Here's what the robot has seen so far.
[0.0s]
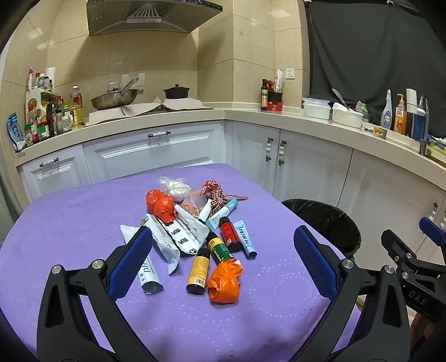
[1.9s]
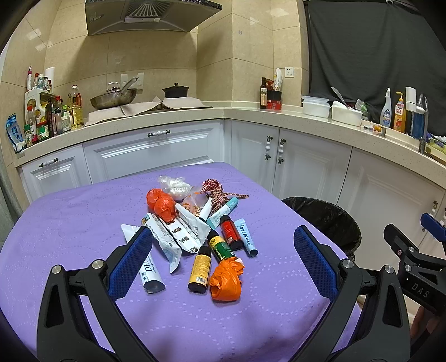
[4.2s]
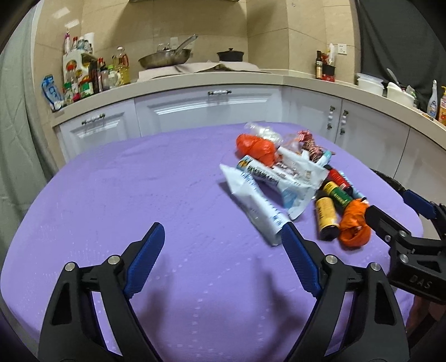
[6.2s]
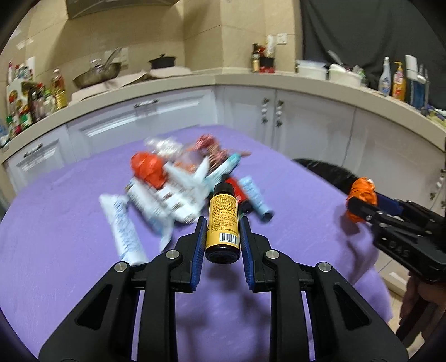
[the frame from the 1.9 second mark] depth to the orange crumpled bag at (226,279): 16.5 centimetres
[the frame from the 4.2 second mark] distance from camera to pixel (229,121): 85.4 centimetres
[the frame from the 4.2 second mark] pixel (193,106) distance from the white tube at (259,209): 70.2 centimetres
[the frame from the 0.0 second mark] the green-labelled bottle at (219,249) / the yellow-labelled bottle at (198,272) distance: 4.8 centimetres
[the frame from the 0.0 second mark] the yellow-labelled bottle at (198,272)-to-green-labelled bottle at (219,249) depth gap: 3.8 centimetres
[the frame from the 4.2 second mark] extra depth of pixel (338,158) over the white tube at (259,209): 13.8 centimetres
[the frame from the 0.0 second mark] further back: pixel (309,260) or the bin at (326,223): The bin at (326,223)
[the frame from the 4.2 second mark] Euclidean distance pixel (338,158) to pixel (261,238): 27.6 centimetres
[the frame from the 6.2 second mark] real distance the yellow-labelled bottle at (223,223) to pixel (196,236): 2.3 centimetres
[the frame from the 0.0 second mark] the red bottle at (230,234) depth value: 26.1 centimetres
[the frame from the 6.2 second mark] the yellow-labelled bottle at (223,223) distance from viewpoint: 11.4 centimetres
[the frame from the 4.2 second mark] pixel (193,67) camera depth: 70.8 centimetres
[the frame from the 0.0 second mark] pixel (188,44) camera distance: 114.3 centimetres
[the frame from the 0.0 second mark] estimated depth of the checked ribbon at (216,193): 36.0 centimetres
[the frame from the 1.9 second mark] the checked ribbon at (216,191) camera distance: 36.3 centimetres
